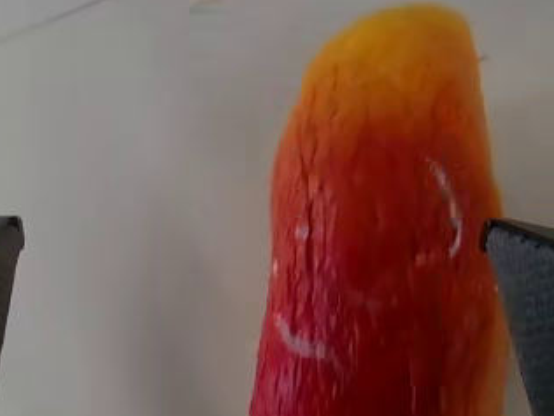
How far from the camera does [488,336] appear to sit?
0.402 feet

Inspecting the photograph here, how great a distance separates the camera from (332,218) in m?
0.132

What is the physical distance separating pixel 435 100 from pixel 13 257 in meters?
0.087

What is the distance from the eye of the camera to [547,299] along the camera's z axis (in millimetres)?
91

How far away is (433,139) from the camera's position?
13.7 cm

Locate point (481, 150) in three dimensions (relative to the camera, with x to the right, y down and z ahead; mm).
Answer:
(40, -11, 141)

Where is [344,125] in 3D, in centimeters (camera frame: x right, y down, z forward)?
(1.3, -1.7, 14.1)

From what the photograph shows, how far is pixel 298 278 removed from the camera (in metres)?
0.130

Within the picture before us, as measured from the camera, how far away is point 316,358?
0.399 ft

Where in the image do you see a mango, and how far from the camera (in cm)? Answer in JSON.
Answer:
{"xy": [388, 279], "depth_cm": 12.4}

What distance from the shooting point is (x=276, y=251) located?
0.459ft

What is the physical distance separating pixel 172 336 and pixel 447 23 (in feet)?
0.300

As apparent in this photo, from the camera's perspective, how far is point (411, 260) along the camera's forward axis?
12.5cm
